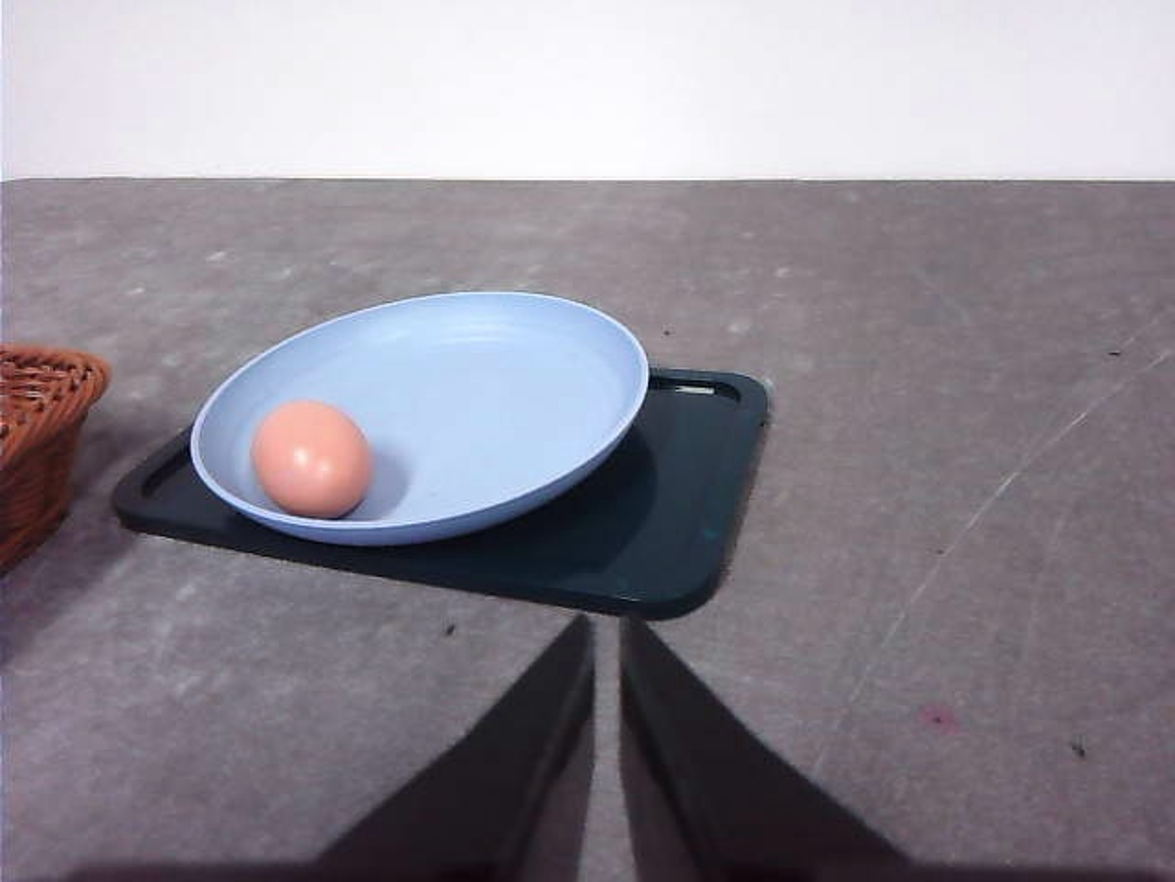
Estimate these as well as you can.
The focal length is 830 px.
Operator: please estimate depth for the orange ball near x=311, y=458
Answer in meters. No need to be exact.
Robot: 0.32
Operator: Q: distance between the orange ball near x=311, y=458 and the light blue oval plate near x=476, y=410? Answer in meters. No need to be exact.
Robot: 0.10
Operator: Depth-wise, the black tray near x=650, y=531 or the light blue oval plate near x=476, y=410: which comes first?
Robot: black tray
